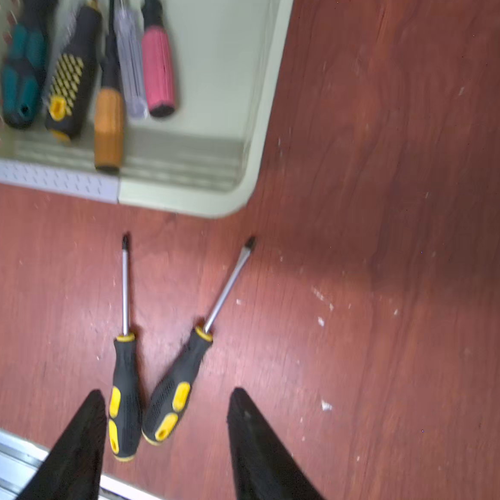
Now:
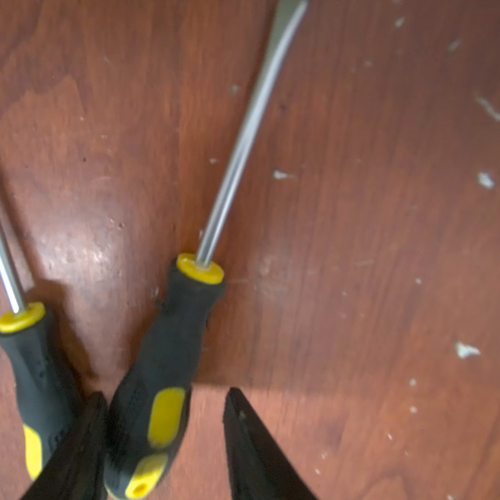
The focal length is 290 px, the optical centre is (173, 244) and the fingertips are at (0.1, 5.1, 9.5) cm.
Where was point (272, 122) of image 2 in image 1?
[237, 281]
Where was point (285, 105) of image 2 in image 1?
[241, 277]
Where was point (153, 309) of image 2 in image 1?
[181, 348]
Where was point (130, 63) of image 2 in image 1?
[188, 252]
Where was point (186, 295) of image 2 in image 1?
[197, 343]
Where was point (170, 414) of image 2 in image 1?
[183, 395]
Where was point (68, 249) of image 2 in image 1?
[149, 313]
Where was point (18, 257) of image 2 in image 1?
[128, 312]
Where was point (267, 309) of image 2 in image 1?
[230, 360]
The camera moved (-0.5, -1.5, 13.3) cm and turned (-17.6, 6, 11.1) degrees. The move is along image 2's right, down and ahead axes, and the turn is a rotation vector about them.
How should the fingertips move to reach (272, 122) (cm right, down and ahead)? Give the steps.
In image 1: (237, 281)
Lens distortion: small
Corrected for the turn = (237, 281) rotated by (17.6, -6, -11.1) degrees = (204, 182)
Shift in x = 204 - 272 = -68 px
Pixels from centre = 204 - 173 = 31 px
Depth = (focal length * move right - pixels from centre * move ahead) / shift = (290 * (-0.5) - 31 * 13.3) / (-68) = (-145 - 412.3) / (-68) = -557.3 / (-68) = 8.2 cm
Right of the camera ~ 2.8 cm
Down from the camera ~ -3.2 cm
From the fingertips = (right, down, depth) - fingertips = (2.8, -3.2, 8.2) - (0.1, 5.1, 9.5) = (2.7, -8.3, -1.3) cm
Would closing now pinch that exact spot? no
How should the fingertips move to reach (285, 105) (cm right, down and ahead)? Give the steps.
In image 1: (241, 277)
Lens distortion: small
Corrected for the turn = (241, 277) rotated by (17.6, -6, -11.1) degrees = (207, 177)
Shift in x = 207 - 285 = -78 px
Pixels from centre = 207 - 173 = 34 px
Depth = (focal length * move right - pixels from centre * move ahead) / shift = (290 * (-0.5) - 34 * 13.3) / (-78) = (-145 - 452.2) / (-78) = -597.2 / (-78) = 7.7 cm
Right of the camera ~ 3.0 cm
Down from the camera ~ -3.4 cm
From the fingertips = (right, down, depth) - fingertips = (3.0, -3.4, 7.7) - (0.1, 5.1, 9.5) = (2.9, -8.5, -1.8) cm
Would closing now pinch that exact spot? no
